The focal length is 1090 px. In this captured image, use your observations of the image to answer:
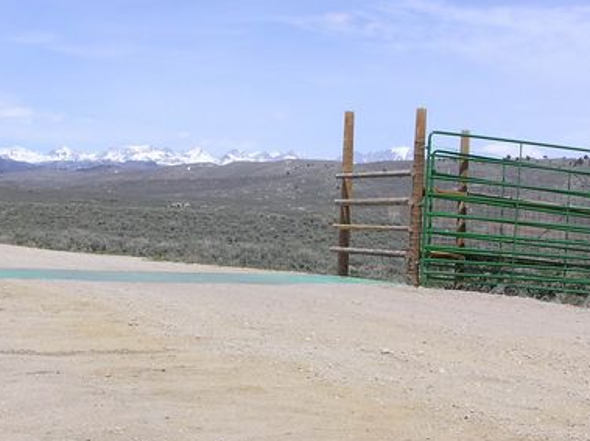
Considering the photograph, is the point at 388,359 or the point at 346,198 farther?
the point at 346,198

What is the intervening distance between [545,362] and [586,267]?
32.1ft

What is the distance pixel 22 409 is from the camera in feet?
22.5

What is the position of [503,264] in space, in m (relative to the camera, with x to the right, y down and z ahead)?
(3.37, 0.71, 17.81)

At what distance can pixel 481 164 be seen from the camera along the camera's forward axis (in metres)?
18.2

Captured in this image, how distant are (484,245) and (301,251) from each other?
7015 millimetres

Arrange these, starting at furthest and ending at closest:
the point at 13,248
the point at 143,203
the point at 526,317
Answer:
the point at 143,203
the point at 13,248
the point at 526,317

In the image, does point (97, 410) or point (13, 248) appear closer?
point (97, 410)

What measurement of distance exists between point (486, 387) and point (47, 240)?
23.6 meters

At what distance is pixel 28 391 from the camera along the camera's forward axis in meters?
7.26

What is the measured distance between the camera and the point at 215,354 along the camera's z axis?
8.80 m

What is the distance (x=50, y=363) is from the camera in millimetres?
8156

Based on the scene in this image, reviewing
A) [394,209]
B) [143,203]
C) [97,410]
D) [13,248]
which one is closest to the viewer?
[97,410]

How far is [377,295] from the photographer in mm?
14022

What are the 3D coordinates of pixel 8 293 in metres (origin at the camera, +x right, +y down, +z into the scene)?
(-3.08, 0.79, 11.61)

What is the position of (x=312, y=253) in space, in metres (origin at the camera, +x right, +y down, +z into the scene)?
(0.49, 0.95, 31.66)

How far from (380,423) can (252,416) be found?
84 cm

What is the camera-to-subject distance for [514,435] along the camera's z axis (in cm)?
716

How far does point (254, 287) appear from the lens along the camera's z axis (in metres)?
14.0

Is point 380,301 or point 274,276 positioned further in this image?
point 274,276

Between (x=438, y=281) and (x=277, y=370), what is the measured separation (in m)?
8.70

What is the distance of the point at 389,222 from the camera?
47.9 m

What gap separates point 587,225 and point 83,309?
12667mm
